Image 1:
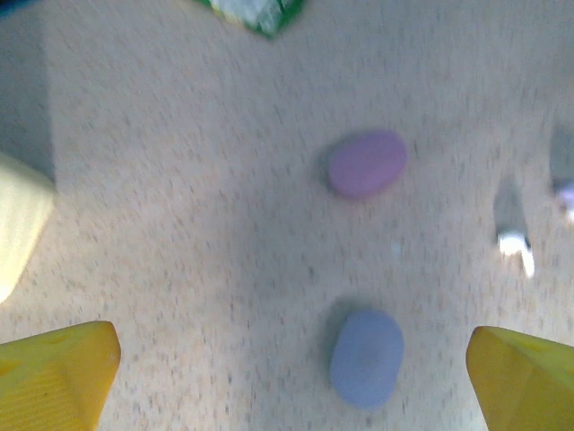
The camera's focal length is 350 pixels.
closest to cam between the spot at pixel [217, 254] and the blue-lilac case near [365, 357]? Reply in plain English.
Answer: Pretty sure it's the blue-lilac case near [365, 357].
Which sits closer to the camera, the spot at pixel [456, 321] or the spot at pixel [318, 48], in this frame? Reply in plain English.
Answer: The spot at pixel [456, 321] is closer.
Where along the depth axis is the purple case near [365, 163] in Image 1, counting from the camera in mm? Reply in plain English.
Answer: The depth is 251 mm.
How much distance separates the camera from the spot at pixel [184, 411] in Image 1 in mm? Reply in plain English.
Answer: I'd estimate 242 mm.
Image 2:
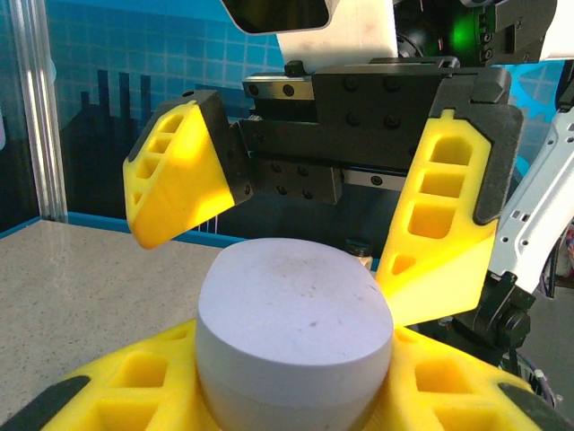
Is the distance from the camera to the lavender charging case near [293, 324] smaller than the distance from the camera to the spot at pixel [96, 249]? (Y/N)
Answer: Y.
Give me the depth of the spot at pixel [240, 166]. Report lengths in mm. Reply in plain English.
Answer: Estimated at 188 mm.
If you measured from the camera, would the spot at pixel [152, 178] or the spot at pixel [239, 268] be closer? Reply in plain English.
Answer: The spot at pixel [239, 268], I think.
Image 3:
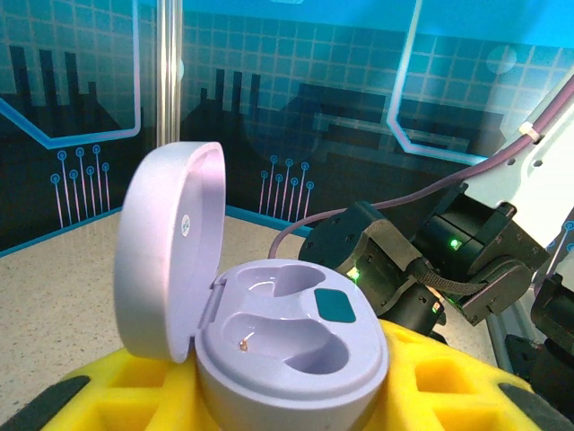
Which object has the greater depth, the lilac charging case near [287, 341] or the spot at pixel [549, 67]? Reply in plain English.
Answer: That's the spot at pixel [549, 67].
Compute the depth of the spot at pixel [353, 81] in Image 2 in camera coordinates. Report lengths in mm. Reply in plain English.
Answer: The camera is 134 mm from the spot at pixel [353, 81] in Image 2.
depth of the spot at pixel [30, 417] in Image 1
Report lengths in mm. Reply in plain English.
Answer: About 62 mm.
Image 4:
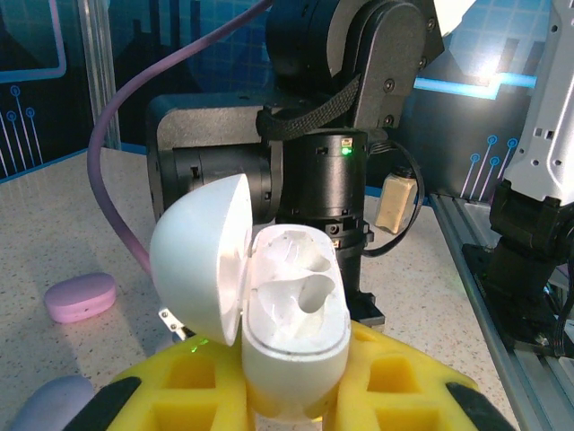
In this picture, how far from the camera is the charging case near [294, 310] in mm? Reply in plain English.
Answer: 64 mm from the camera.
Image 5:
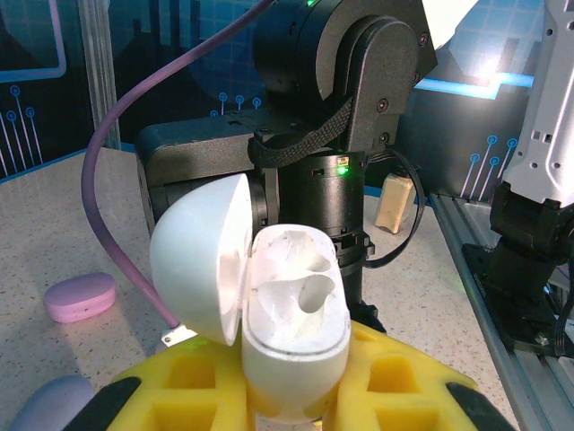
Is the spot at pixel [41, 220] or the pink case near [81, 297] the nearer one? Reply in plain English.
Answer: I'd say the pink case near [81, 297].
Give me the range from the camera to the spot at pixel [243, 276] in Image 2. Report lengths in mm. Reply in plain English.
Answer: Depth: 76 mm.
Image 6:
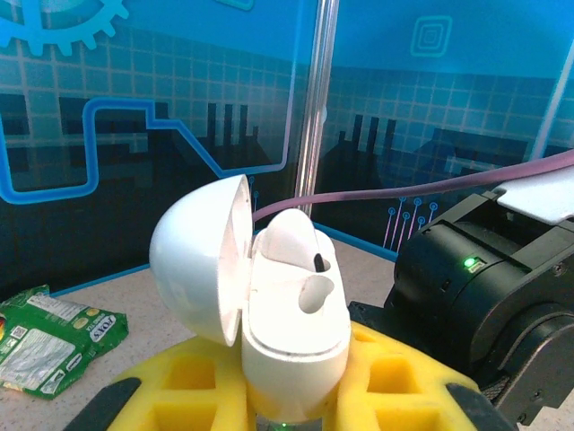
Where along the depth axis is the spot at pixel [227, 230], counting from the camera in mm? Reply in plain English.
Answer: About 61 mm from the camera.
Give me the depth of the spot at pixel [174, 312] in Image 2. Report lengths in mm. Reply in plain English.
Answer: Around 486 mm.
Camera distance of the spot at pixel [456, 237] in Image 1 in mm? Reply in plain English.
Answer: Roughly 253 mm from the viewpoint.
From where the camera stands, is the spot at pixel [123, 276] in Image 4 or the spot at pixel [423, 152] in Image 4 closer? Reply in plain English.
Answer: Should be the spot at pixel [123, 276] in Image 4.
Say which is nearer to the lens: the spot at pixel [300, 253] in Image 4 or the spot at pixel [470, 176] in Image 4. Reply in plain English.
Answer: The spot at pixel [300, 253] in Image 4 is the nearer one.
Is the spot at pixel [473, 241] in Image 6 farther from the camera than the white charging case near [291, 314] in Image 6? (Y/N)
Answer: Y.
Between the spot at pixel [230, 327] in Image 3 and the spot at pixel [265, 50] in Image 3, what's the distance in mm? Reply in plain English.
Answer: Close to 732 mm.
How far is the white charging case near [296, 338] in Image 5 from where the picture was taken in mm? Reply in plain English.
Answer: Roughly 58 mm.
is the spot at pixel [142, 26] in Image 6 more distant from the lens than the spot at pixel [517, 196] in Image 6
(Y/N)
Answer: Y.
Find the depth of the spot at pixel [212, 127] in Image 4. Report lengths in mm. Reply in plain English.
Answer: Estimated at 160 mm.
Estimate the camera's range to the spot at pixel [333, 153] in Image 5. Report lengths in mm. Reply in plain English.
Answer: Approximately 181 mm.
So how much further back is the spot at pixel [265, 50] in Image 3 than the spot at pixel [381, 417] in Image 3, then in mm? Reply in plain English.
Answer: About 647 mm further away.
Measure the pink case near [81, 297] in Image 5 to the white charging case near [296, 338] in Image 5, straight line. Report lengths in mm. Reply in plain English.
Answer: Roughly 323 mm.
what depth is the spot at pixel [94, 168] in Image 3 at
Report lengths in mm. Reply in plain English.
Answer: Approximately 686 mm.
